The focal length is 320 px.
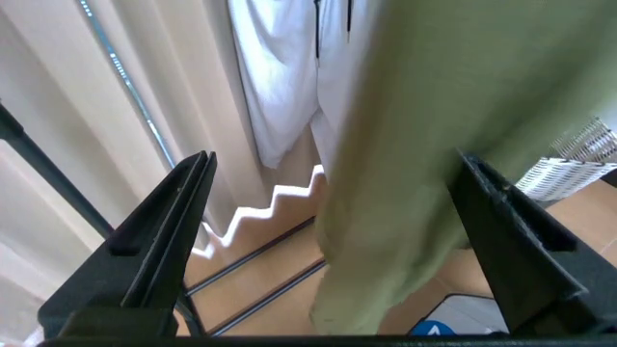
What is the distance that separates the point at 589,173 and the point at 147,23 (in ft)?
3.40

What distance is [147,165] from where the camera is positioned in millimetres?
824

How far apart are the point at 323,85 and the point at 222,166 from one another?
485 mm

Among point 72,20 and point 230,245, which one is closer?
point 72,20

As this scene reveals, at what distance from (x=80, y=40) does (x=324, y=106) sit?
0.48 m

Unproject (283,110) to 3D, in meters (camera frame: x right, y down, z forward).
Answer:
(-0.050, -0.158, 0.762)

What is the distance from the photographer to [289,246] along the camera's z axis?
1.15 m

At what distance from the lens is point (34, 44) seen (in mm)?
579

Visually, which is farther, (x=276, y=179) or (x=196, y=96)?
(x=276, y=179)

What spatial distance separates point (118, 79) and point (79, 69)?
0.07 metres

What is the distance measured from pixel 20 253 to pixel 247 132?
2.123ft

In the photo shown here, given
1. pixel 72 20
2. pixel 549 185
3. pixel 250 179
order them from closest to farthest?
pixel 72 20
pixel 549 185
pixel 250 179

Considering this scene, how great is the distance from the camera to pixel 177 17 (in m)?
0.65

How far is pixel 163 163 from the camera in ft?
2.72

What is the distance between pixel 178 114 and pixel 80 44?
248 millimetres

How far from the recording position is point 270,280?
1065mm

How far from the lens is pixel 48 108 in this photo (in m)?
0.65

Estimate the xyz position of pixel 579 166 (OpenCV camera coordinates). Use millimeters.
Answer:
(626, -21, 702)

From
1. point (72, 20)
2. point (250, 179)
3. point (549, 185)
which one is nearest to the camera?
point (72, 20)

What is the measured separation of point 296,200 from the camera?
128.1 centimetres

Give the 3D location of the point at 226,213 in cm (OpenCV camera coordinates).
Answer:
(-28.3, 13.8, 113.0)

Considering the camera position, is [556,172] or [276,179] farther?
[276,179]

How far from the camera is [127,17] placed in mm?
589
